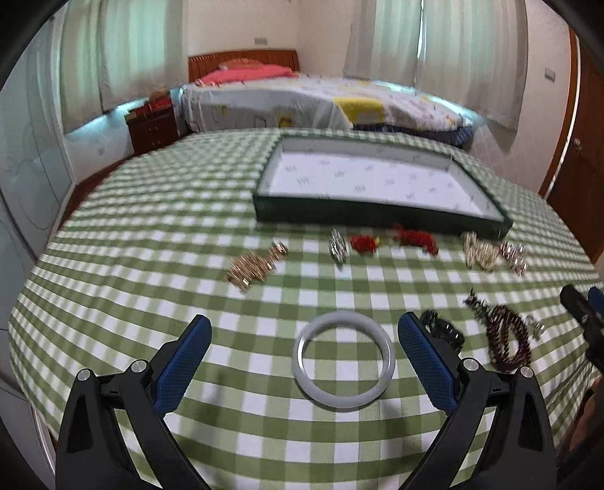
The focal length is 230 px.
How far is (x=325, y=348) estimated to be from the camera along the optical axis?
14.9 cm

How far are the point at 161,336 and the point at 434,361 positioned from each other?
17.7cm

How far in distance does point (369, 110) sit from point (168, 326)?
0.762 metres

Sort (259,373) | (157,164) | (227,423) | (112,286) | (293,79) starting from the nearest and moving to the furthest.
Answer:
(227,423) → (259,373) → (112,286) → (157,164) → (293,79)

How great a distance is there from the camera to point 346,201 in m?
0.216

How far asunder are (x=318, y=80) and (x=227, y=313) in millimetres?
1774

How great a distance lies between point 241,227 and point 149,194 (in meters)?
0.195

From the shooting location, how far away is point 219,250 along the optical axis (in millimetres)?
212

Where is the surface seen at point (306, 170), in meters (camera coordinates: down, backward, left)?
(-0.121, -0.329, -0.002)

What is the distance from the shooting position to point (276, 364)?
0.458ft

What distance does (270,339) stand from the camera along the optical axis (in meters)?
0.153

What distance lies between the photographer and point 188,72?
151.4 centimetres

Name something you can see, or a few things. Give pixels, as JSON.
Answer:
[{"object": "pale jade bangle", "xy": [344, 359]}]

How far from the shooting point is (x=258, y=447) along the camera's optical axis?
0.097 m

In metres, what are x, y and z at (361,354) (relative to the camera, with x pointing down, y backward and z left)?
(0.070, -0.146, -0.038)

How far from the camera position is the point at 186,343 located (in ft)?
0.274

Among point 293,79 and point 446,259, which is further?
point 293,79

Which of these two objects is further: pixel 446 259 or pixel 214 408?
pixel 446 259
